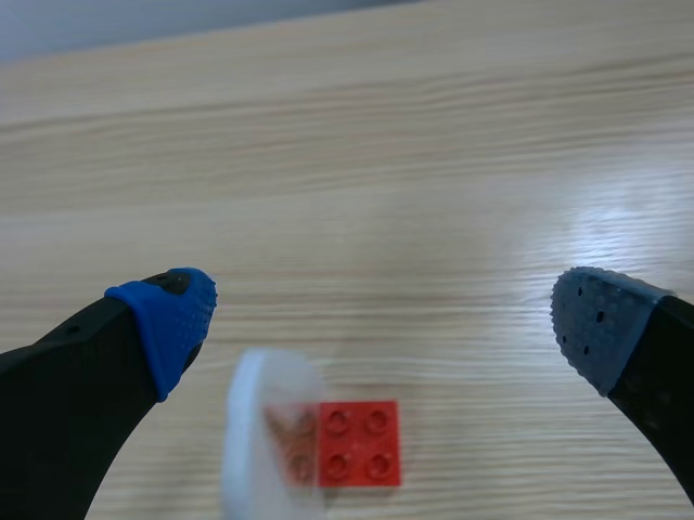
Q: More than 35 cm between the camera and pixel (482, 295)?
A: no
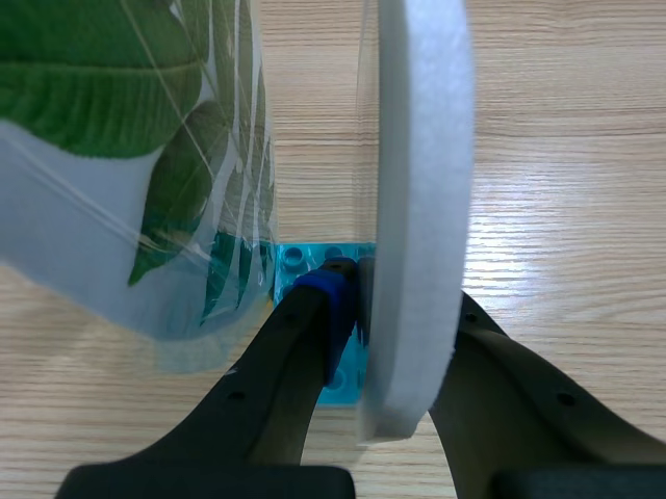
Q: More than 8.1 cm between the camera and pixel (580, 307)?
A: yes
